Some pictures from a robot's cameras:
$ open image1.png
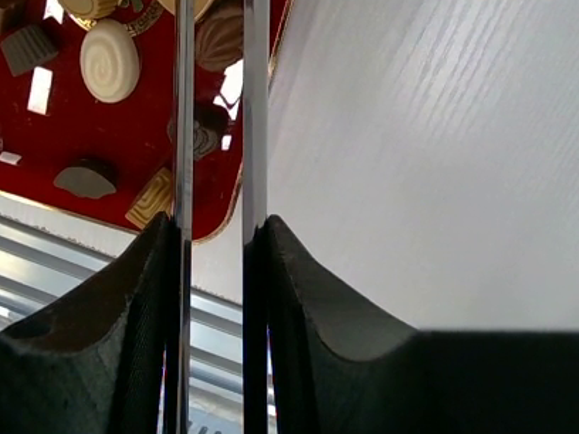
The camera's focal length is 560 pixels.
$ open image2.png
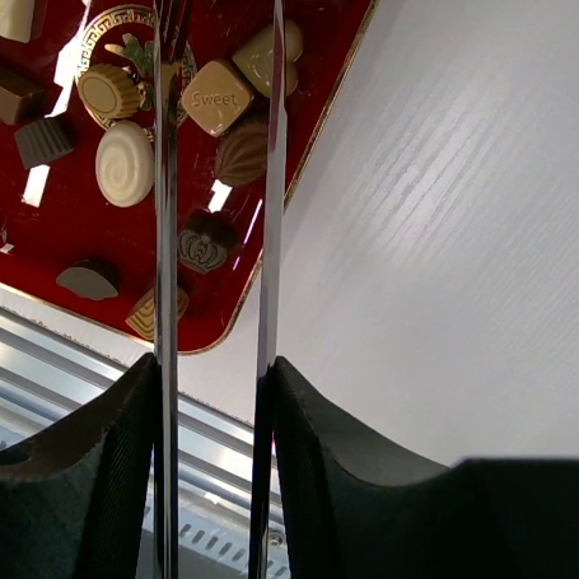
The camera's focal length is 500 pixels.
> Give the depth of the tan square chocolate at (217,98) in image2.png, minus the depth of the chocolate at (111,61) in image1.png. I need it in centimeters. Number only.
-4.7
